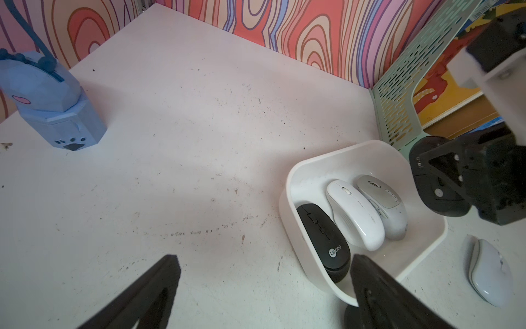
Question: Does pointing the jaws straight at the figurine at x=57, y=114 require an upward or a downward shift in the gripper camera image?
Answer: up

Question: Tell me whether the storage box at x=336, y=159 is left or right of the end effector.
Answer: right

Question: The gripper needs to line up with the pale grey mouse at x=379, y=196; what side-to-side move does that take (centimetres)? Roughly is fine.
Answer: right: 19 cm

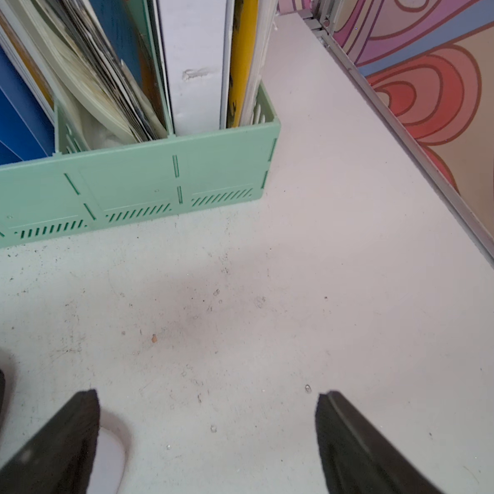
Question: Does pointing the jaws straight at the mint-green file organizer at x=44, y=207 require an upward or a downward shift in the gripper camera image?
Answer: up

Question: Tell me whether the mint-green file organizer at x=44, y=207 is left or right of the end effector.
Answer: left

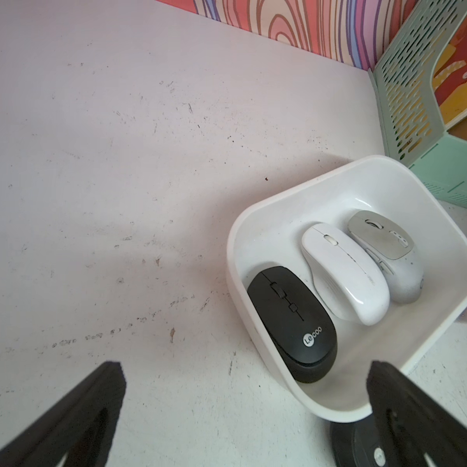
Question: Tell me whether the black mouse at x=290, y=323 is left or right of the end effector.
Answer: right

